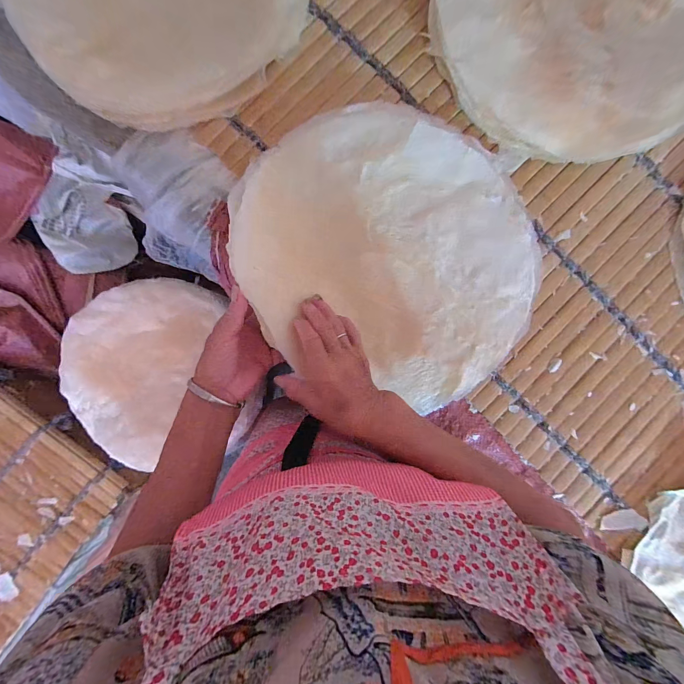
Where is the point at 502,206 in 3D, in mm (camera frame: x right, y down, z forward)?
(208, -175, 399)

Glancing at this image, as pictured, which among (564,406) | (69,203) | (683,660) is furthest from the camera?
(69,203)

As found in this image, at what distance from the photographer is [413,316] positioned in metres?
0.39

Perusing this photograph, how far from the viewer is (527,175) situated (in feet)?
1.36

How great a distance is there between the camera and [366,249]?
389 millimetres

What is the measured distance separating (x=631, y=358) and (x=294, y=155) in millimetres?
519

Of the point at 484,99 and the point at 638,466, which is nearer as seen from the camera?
the point at 484,99

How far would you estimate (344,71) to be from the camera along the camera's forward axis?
1.305 feet

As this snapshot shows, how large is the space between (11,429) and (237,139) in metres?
0.77

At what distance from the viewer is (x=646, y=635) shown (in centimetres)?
19.7

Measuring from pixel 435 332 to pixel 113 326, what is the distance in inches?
24.01

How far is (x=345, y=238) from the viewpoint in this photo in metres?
0.38

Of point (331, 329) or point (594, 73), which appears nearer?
point (331, 329)

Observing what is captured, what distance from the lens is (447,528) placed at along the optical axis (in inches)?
8.49

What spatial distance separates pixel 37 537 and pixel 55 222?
689 mm

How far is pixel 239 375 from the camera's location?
1.055 ft

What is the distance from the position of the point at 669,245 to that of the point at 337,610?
1.949 feet

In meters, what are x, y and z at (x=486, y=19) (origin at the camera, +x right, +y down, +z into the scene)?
(0.173, -0.387, 0.369)

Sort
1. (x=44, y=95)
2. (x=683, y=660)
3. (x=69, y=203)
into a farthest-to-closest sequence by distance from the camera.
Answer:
1. (x=69, y=203)
2. (x=44, y=95)
3. (x=683, y=660)

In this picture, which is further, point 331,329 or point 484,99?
point 484,99

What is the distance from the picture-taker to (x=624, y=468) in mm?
417

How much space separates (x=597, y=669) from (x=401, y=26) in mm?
627

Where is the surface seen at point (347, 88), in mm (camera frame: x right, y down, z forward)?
(7, -328, 398)
